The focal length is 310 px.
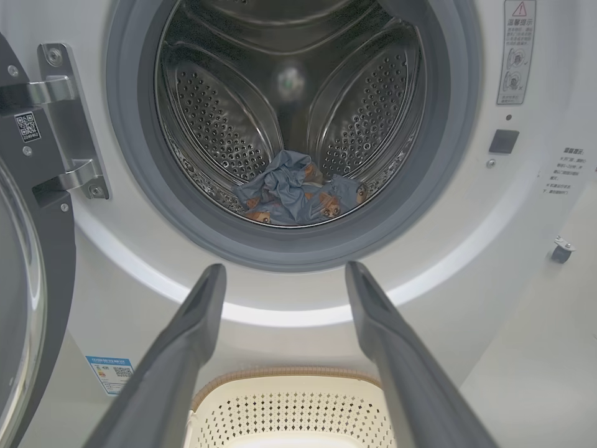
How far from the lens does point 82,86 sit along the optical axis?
23.6 cm

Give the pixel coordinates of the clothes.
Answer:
(296,195)

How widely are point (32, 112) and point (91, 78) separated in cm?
5.4

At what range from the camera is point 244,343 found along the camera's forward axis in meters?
0.394

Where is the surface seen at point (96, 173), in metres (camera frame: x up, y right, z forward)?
(0.048, -0.192, 0.274)

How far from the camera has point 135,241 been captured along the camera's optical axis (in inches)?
12.93

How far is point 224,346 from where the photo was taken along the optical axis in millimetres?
399

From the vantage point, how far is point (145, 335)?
0.383 m

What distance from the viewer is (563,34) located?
0.736 ft

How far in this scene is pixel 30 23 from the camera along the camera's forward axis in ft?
0.675

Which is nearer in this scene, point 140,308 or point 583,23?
point 583,23

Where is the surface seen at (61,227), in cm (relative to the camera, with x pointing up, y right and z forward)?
(-0.3, -20.2, 24.4)

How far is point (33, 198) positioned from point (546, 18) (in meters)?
0.404

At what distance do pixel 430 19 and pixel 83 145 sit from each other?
31.1cm

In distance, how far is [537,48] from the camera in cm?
23.0

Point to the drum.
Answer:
(231, 112)

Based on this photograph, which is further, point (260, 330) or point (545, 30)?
point (260, 330)

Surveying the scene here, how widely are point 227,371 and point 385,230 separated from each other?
0.935ft
